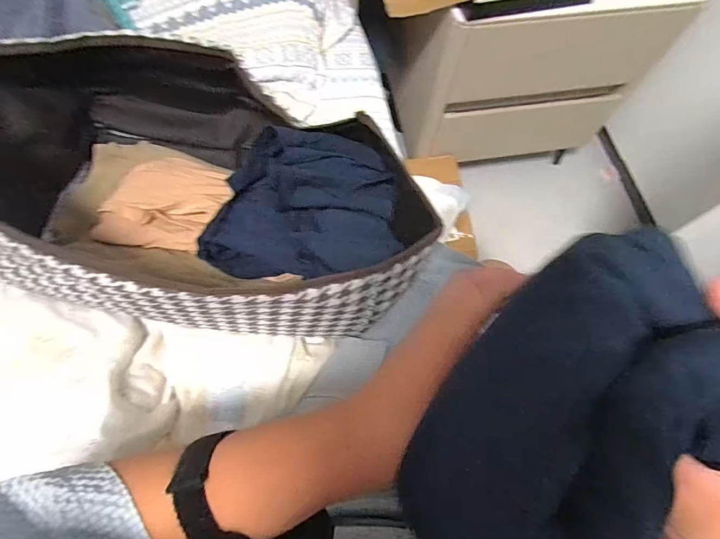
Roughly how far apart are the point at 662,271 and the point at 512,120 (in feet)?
3.83

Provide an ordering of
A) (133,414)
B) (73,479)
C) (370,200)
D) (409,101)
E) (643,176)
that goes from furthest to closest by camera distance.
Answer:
(643,176)
(409,101)
(370,200)
(133,414)
(73,479)

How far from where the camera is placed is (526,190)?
4.351ft

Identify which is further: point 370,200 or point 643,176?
point 643,176

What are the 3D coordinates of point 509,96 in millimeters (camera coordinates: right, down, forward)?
(345, -398, 967)

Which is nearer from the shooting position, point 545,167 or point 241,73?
point 241,73

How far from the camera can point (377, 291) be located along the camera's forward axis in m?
0.39

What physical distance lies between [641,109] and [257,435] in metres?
1.33

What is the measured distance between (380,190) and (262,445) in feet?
1.12

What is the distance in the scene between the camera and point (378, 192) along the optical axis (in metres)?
0.50

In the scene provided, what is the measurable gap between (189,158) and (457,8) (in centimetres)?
50.8

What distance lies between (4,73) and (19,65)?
0.02 meters

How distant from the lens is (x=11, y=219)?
45.6 cm

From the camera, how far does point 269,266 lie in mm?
437

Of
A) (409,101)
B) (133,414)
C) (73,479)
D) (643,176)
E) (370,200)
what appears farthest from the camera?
(643,176)

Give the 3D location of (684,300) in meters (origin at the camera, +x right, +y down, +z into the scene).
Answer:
(0.143, 0.014, 0.185)

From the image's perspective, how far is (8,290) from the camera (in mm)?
425

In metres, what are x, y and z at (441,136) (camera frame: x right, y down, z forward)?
(0.236, -0.383, 1.211)

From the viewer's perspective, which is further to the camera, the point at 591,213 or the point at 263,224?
the point at 591,213

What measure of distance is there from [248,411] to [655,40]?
1039mm

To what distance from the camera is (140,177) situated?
0.53m

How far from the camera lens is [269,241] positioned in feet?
1.44

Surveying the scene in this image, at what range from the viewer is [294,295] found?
1.124ft
